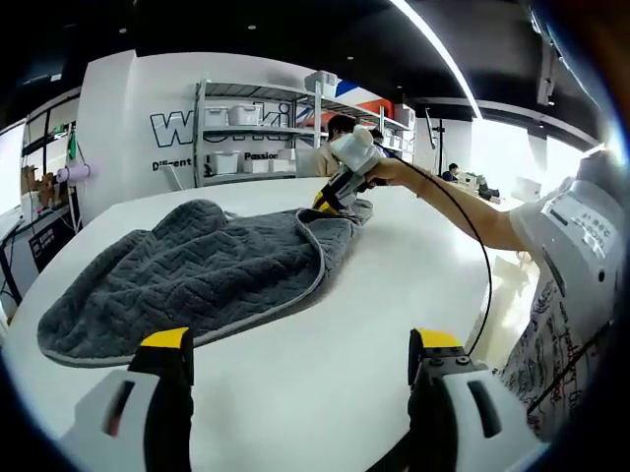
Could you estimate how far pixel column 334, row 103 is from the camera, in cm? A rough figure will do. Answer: ~276 cm
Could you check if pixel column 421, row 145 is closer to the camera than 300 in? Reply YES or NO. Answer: YES
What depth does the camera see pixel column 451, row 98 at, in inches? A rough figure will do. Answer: ~129 in
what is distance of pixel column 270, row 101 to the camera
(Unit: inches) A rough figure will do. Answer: ~111 in
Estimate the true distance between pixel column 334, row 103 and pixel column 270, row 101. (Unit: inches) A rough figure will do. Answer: ~41 in
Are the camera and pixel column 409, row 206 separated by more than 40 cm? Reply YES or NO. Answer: YES
